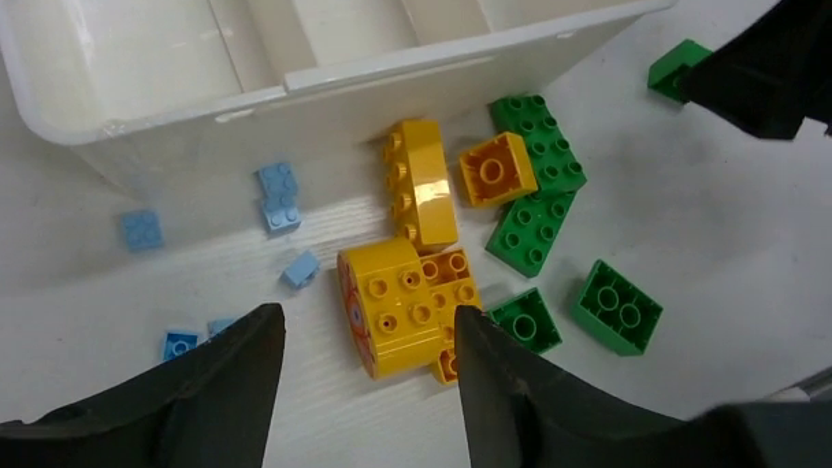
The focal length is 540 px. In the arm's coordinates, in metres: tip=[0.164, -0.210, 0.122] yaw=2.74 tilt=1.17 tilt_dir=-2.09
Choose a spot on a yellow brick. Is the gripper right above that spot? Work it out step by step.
Yellow brick: pixel (423, 208)
Spot straight below the gripper: (319, 353)
Error right in the picture: about 0.044 m
Error up in the picture: about 0.068 m
Picture right, in the arm's axes = (cos(yaw), sin(yaw)) = (cos(2.74), sin(2.74)) = (-0.920, 0.391)
Picture up, in the arm's axes = (-sin(yaw), cos(yaw)) = (-0.391, -0.920)
Move = error right * picture right + error up * picture up = 0.044 * (-0.920, 0.391) + 0.068 * (-0.391, -0.920) = (-0.067, -0.045) m
Target = tip + move = (0.164, -0.210) + (-0.067, -0.045) = (0.097, -0.255) m
Distance to move = sqrt((-0.067)^2 + (-0.045)^2) = 0.081 m
Lined up (within 0.02 m)? 0.081 >= 0.02, so no
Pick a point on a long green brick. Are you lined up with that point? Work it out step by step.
Long green brick: pixel (611, 308)
Spot straight below the gripper: (319, 353)
Error right in the picture: about 0.155 m
Error up in the picture: about 0.026 m
Picture right, in the arm's axes = (cos(yaw), sin(yaw)) = (cos(2.74), sin(2.74)) = (-0.920, 0.391)
Picture up, in the arm's axes = (-sin(yaw), cos(yaw)) = (-0.391, -0.920)
Move = error right * picture right + error up * picture up = 0.155 * (-0.920, 0.391) + 0.026 * (-0.391, -0.920) = (-0.153, 0.037) m
Target = tip + move = (0.164, -0.210) + (-0.153, 0.037) = (0.011, -0.173) m
Distance to move = sqrt((-0.153)^2 + 0.037^2) = 0.157 m
Lined up (within 0.02 m)? 0.157 >= 0.02, so no
